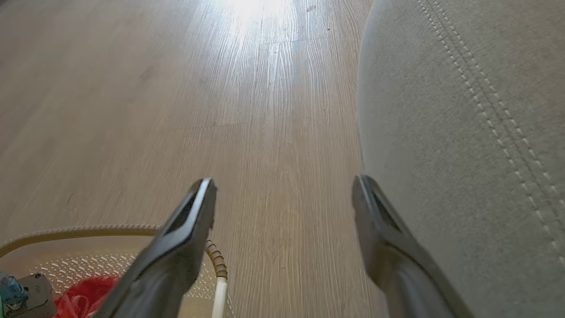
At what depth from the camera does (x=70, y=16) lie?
110.9 cm

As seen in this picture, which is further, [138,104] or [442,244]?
[138,104]

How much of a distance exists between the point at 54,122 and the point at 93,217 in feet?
1.04

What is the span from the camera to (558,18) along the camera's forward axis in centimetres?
18.7

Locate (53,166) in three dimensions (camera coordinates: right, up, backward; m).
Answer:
(-0.443, -0.015, -0.656)

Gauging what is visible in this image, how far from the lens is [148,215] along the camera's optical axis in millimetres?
559

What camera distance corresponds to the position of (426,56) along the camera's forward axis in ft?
0.81

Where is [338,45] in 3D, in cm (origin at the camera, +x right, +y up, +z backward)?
(13.4, 27.1, -79.5)

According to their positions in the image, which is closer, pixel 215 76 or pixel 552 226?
pixel 552 226

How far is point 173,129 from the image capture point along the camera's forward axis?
67.9cm

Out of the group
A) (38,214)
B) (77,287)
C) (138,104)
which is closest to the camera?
(77,287)

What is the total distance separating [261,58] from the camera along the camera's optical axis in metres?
0.80

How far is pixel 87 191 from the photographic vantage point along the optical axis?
1.989ft

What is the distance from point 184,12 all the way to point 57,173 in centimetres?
60.9

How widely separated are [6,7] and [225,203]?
4.448 feet

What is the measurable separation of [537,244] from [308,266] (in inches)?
14.20

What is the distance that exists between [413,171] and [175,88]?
63.7 cm

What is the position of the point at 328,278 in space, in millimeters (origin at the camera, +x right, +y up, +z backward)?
(61, -157, -465)

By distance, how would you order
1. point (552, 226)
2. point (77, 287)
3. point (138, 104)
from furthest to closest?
1. point (138, 104)
2. point (77, 287)
3. point (552, 226)

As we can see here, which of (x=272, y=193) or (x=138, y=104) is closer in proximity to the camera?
(x=272, y=193)

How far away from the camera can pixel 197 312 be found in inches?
16.51

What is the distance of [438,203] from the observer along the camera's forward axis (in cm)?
21.6

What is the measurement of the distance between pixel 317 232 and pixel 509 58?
1.204 feet
